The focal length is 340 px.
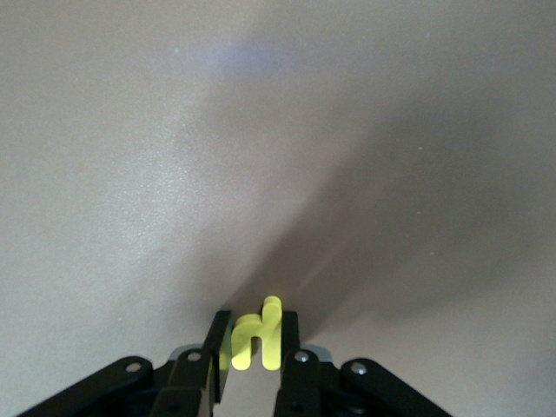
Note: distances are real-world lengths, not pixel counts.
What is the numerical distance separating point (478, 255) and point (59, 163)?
191mm

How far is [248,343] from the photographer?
5.85 inches

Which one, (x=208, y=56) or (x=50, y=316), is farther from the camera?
(x=50, y=316)

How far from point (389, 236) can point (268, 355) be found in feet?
0.247

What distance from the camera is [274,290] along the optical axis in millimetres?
156

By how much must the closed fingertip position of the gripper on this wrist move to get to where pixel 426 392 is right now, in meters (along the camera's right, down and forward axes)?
(0.083, 0.031, 0.002)

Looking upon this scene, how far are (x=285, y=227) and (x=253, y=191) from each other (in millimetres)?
21

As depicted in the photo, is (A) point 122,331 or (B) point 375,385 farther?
(A) point 122,331

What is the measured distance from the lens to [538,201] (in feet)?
0.480

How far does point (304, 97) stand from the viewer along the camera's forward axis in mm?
139

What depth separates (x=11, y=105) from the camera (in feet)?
0.463

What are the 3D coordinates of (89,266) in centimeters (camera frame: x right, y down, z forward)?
(-8.8, 2.6, 15.4)

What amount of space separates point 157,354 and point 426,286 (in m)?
0.132

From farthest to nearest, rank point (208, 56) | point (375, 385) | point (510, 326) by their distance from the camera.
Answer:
point (510, 326)
point (208, 56)
point (375, 385)

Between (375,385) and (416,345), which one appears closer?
(375,385)

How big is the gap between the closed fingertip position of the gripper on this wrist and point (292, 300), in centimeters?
2.5

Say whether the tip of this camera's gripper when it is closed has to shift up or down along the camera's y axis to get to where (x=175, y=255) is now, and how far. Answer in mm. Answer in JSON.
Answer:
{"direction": "up", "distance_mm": 39}

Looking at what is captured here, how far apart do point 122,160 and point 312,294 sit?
10.3cm

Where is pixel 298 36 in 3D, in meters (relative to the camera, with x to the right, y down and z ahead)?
(0.007, -0.070, 0.134)

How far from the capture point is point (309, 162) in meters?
0.144

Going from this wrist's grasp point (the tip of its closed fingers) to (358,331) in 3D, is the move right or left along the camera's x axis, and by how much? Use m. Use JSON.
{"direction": "right", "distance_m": 0.048}

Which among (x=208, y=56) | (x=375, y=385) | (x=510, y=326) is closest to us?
(x=375, y=385)

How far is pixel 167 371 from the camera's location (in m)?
0.117

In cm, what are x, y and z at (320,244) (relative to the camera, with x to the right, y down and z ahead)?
(1.8, 1.6, 15.1)

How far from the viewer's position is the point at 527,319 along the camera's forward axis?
0.157m

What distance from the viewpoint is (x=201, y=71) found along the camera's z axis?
137 mm

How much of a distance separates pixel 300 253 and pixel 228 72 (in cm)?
8.3
